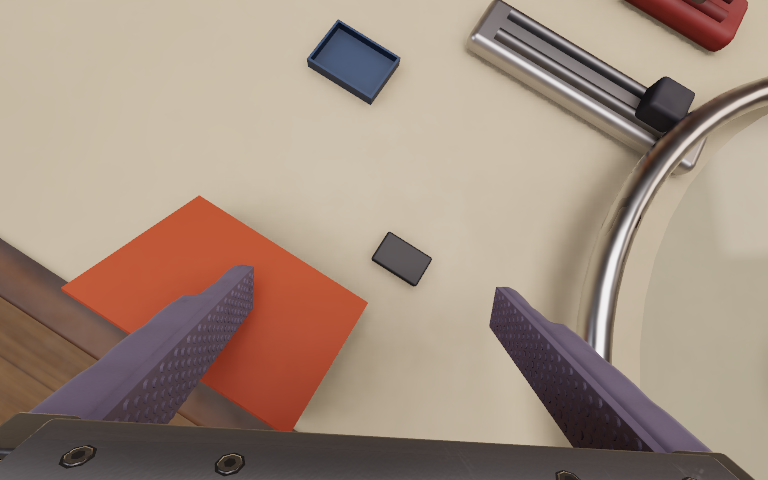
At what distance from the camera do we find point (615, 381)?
12.1cm

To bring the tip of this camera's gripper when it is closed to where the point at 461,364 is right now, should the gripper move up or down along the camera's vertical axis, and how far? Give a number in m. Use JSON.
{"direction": "down", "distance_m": 0.062}

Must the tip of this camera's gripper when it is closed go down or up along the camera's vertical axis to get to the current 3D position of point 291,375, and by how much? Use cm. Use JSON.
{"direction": "down", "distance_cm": 3.9}

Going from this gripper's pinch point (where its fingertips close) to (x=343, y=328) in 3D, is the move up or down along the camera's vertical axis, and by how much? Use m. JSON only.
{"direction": "down", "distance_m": 0.022}

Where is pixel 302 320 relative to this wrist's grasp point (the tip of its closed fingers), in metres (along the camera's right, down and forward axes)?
(-0.042, 0.015, 0.013)

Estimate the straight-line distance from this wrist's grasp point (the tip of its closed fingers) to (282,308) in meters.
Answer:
0.056

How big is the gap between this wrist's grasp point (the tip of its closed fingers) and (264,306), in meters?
0.064

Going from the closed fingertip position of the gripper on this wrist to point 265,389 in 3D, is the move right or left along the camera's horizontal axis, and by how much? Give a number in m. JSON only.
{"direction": "left", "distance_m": 0.054}

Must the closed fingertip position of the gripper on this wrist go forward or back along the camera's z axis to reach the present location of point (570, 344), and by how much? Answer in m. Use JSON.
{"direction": "back", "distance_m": 0.062}

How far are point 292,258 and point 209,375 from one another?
0.277 feet

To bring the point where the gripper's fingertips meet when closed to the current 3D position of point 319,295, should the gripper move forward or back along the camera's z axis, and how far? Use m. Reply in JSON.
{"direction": "forward", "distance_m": 0.028}

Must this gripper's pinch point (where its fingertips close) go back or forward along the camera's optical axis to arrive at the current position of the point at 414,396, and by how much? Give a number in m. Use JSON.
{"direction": "forward", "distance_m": 0.070}

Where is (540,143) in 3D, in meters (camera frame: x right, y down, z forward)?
(0.133, -0.082, 0.325)

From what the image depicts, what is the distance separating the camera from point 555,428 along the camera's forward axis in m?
0.281

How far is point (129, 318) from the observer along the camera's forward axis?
185 millimetres

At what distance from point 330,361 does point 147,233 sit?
0.127 meters

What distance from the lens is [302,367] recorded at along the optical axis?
0.202 metres

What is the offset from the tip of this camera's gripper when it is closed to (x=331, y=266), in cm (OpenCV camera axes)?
(-3.5, -1.1, 8.3)

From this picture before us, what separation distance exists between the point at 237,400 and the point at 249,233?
103mm

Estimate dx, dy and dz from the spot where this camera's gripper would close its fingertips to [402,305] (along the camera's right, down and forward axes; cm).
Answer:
(1.9, 1.9, 8.2)
